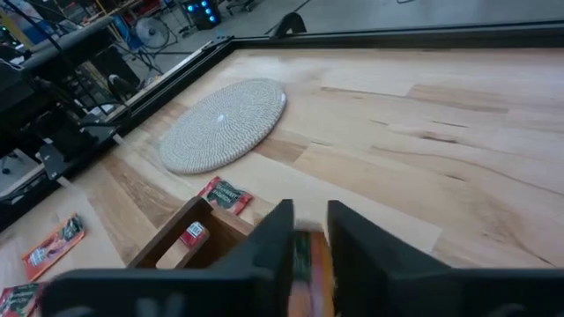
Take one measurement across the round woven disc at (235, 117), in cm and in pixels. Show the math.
True size ≈ 18.8 cm
Edges: (164, 163), (282, 89)
Size in pixels = sqrt((282 - 164)^2 + (163 - 89)^2) = 139 px
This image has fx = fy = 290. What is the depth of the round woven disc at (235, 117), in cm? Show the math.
Depth = focal length * true size / size in pixels = 290 * 18.8 / 139 = 39.2 cm
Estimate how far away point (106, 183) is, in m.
0.418
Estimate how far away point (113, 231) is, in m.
0.330
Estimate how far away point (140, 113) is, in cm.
53.2
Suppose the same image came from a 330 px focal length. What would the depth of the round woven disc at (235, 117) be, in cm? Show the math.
Depth = focal length * true size / size in pixels = 330 * 18.8 / 139 = 44.6 cm
